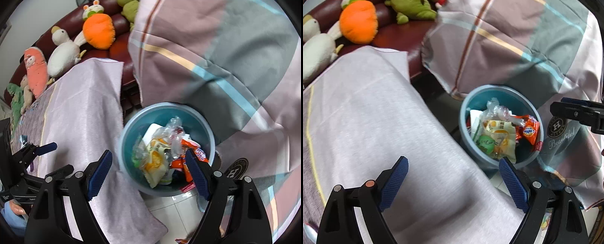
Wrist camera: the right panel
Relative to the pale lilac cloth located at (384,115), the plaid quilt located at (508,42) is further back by 6 centimeters.
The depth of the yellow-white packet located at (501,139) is 27 centimeters.
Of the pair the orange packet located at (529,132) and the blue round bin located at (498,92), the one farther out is the blue round bin.
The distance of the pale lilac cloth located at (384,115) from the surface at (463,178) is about 16 centimeters.
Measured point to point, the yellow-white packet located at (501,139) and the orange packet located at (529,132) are 9 centimeters apart.
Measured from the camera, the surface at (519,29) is 22 centimeters away.
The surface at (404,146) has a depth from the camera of 17 centimeters.
